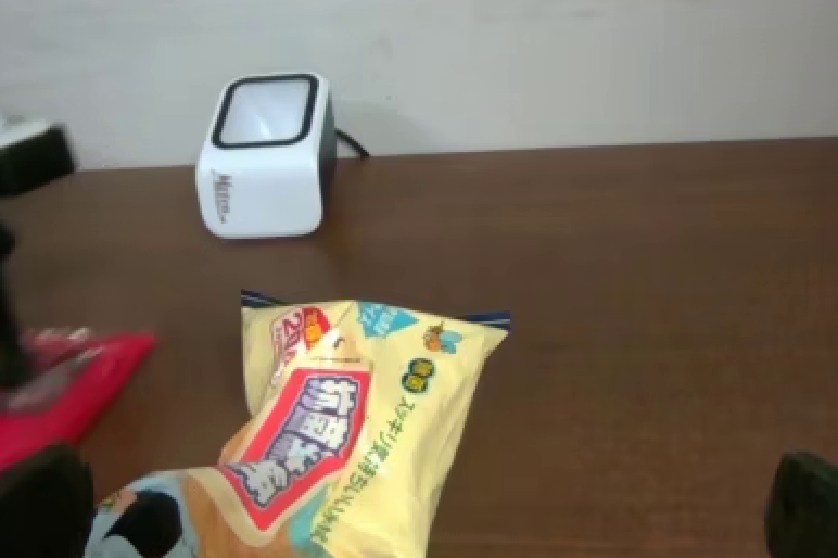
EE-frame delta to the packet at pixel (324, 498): left: 3.8 centimetres, then down: 12.8 centimetres, then forward: 12.2 centimetres
